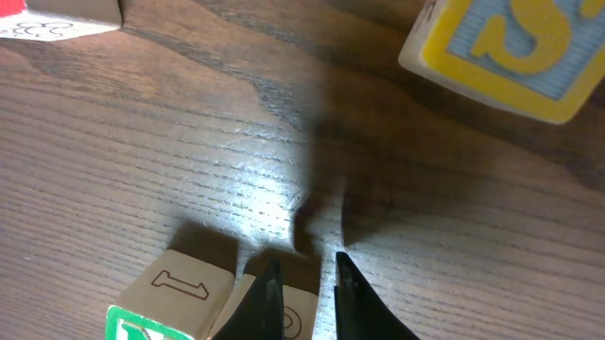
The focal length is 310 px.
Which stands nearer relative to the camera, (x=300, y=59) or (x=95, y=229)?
(x=300, y=59)

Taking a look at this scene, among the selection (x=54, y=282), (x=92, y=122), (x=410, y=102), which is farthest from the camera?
(x=54, y=282)

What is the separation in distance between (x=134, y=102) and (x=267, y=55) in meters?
0.049

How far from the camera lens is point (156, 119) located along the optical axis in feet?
0.337

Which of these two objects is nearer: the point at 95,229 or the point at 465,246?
the point at 465,246

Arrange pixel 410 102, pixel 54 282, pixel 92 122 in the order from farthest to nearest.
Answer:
pixel 54 282 > pixel 92 122 > pixel 410 102

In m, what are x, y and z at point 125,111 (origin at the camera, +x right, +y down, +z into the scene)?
(-0.059, -0.019, 0.104)

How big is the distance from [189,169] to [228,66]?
0.038m

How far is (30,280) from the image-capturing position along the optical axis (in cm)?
13.9

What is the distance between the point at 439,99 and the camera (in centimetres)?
8.6

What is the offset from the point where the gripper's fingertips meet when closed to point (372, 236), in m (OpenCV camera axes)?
(0.025, -0.012, 0.008)

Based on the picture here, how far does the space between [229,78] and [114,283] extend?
103mm

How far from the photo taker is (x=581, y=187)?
8.6 cm

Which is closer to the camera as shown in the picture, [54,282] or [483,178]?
[483,178]

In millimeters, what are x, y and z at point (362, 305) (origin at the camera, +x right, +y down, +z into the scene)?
(13, 28, 63)

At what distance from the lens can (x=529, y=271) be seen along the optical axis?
0.097 metres

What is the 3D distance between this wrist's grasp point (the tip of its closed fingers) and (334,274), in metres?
0.020

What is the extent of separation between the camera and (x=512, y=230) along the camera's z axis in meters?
0.094

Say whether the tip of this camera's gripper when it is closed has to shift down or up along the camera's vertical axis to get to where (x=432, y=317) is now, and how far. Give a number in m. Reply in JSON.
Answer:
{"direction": "down", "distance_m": 0.018}

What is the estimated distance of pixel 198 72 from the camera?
9.5cm

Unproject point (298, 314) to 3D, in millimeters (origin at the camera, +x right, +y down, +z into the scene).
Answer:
(0, 50, 104)

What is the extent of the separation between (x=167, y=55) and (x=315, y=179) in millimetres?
61

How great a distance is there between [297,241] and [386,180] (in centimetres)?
3.7

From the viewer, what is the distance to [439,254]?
0.100 metres

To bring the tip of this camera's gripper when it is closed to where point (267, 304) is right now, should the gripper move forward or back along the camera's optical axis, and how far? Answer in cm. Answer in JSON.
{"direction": "back", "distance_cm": 2.8}

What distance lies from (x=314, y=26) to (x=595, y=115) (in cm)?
7.9

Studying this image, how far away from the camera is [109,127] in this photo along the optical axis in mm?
107
